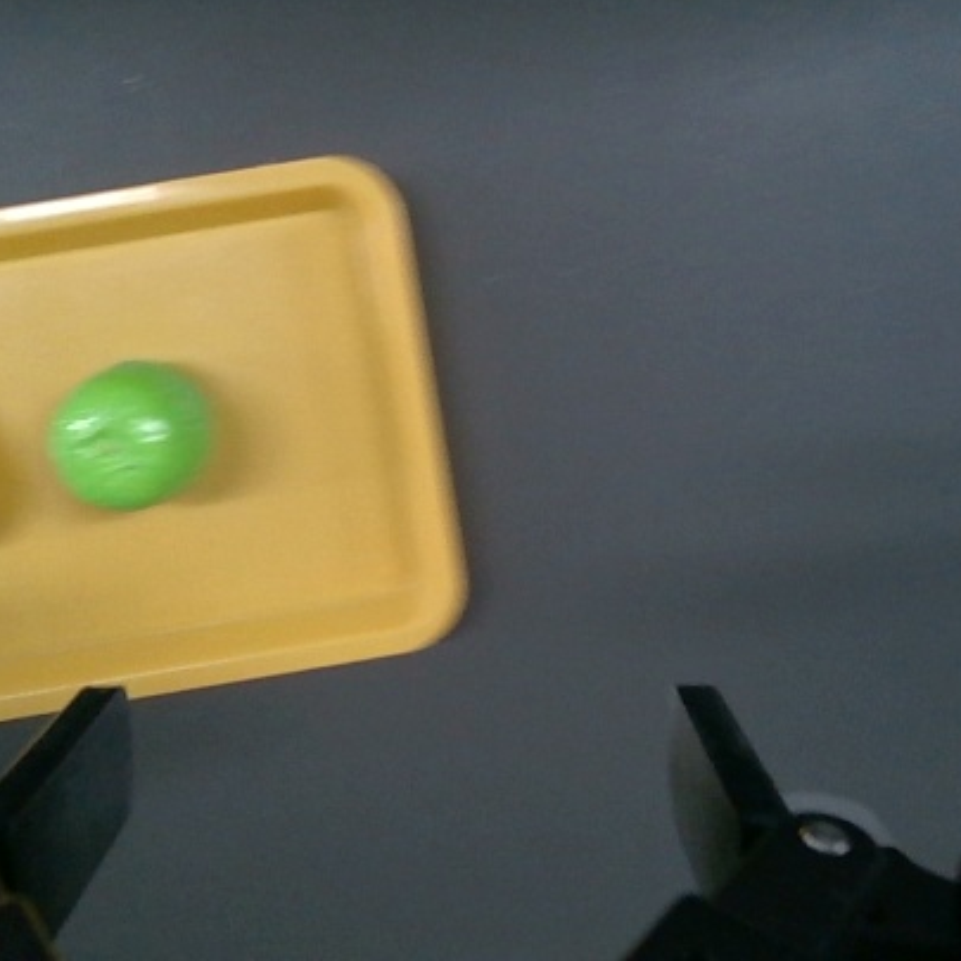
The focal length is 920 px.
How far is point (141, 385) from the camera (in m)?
0.447
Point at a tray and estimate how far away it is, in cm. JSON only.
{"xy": [264, 278], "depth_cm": 49.2}
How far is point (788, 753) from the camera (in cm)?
54.5
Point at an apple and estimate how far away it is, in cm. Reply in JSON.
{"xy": [134, 433], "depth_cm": 43.7}
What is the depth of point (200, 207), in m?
0.462
